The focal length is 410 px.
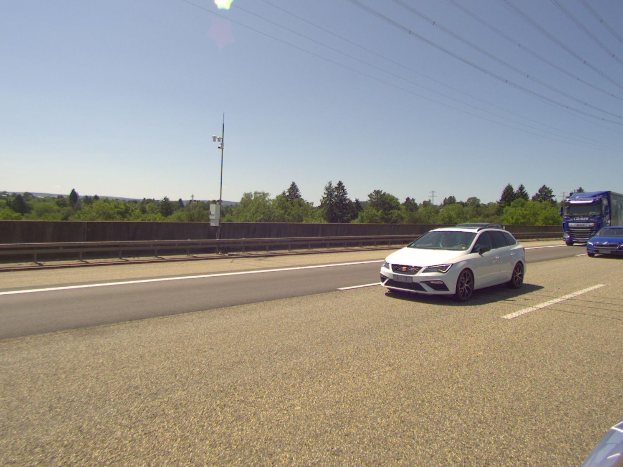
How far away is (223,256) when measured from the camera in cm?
1656

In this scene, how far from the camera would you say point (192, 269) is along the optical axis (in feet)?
41.8

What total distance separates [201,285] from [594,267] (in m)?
13.6

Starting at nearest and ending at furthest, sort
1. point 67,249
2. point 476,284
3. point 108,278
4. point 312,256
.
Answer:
1. point 476,284
2. point 108,278
3. point 67,249
4. point 312,256

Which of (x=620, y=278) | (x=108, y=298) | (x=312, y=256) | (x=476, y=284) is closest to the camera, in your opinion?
(x=108, y=298)

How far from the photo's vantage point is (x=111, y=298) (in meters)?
7.87

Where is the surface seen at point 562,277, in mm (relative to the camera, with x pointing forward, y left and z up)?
(12018, -7030, -1181)

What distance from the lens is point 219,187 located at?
17.9 meters

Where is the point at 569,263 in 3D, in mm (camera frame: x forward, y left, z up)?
(15931, -9559, -1087)

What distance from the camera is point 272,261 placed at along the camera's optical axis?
1576 centimetres

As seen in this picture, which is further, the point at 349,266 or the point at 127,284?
the point at 349,266

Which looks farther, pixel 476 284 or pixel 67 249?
pixel 67 249

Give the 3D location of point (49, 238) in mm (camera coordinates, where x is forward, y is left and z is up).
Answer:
(13838, 9024, -179)

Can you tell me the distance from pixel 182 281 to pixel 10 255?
7160 mm

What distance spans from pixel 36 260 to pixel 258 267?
24.2ft

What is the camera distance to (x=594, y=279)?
457 inches

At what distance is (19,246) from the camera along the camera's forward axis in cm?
1227

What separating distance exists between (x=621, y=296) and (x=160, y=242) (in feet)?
44.9

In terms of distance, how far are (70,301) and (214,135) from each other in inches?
457

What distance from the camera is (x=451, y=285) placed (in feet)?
26.3

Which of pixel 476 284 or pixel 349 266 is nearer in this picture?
pixel 476 284

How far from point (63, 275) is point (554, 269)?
15.0m

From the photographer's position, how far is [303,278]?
11045mm
